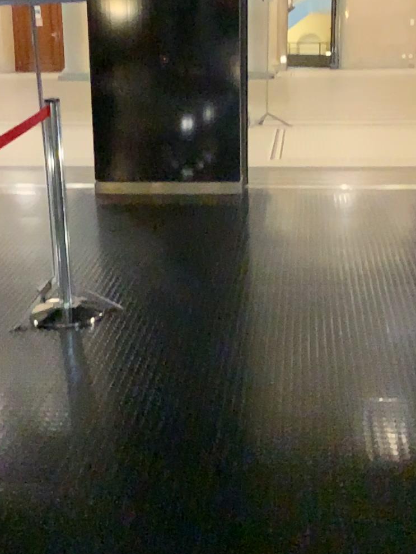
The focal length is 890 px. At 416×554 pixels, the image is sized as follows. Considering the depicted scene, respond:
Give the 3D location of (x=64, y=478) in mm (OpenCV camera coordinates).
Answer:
(-452, 630, 2843)

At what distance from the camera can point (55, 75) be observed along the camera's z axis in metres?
3.94

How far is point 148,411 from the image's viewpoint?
10.6 feet

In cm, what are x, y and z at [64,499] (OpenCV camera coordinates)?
(-44, 67, 274)

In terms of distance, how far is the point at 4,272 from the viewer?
165 inches

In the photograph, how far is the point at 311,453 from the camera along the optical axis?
9.78 ft

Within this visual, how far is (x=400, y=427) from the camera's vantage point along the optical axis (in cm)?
314

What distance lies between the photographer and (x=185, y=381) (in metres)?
3.42

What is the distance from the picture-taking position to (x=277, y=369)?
359 cm

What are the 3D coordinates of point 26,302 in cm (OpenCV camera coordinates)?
(-84, 12, 414)

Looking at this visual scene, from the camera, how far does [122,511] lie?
106 inches

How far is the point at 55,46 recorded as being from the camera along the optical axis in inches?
153
